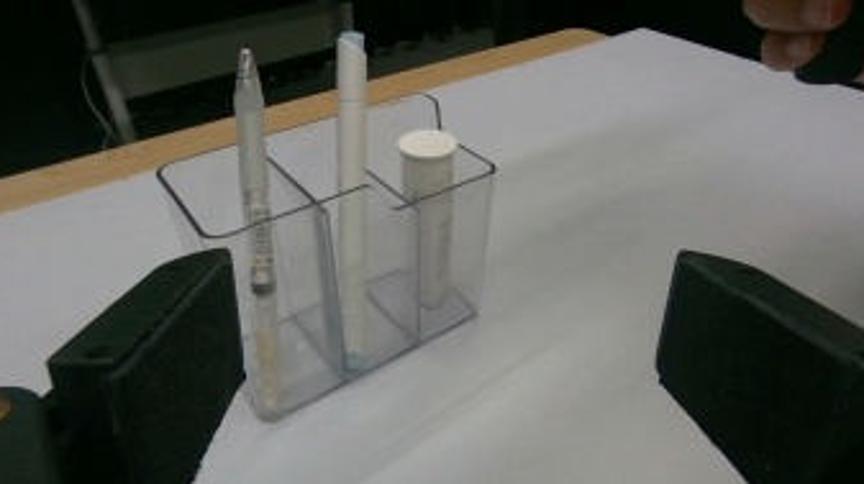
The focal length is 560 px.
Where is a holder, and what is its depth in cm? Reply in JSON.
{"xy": [296, 323], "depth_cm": 22.1}
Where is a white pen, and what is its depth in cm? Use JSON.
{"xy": [249, 90], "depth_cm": 21.8}
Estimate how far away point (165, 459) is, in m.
0.077
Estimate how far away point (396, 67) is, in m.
2.422
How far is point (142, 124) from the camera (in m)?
2.009
